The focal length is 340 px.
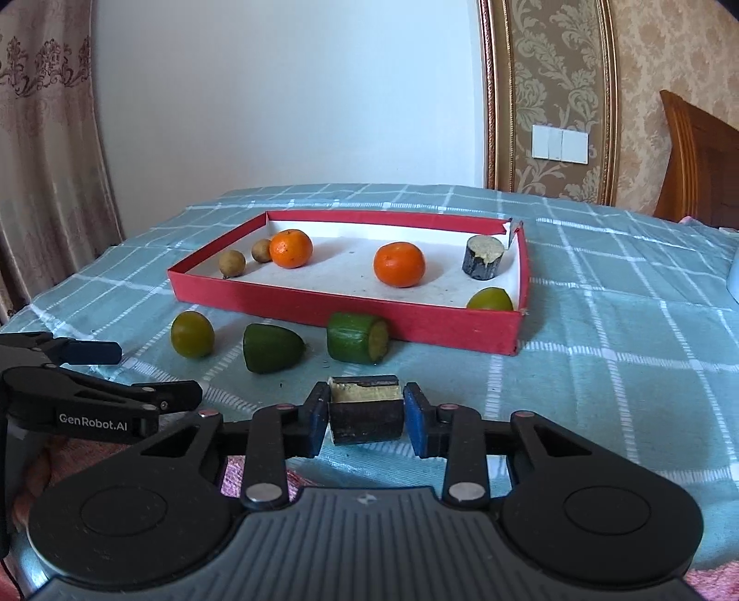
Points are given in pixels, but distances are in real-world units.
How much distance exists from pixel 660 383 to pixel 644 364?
21 mm

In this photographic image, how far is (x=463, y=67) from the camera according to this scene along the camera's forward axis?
738 millimetres

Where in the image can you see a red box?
(324,310)

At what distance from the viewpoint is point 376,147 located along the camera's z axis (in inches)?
34.55

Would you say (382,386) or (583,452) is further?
(382,386)

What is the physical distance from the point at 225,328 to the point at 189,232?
0.339 metres

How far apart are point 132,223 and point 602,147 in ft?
5.083

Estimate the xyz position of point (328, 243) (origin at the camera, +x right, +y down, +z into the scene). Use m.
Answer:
(-0.046, -0.077, 0.406)

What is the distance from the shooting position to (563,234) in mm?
415

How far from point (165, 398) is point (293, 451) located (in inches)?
4.72

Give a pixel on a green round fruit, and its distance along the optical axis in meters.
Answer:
(192, 334), 0.226 meters

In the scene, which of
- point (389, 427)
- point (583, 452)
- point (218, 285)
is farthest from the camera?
point (218, 285)

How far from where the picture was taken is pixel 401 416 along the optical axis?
132 mm

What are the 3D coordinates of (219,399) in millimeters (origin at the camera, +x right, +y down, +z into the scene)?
(-94, 58, 201)

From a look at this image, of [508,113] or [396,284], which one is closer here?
[396,284]

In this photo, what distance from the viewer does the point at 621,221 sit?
0.466 m

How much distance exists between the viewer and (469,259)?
30.2 centimetres

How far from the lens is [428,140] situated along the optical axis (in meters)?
0.856

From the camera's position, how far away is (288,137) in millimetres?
876
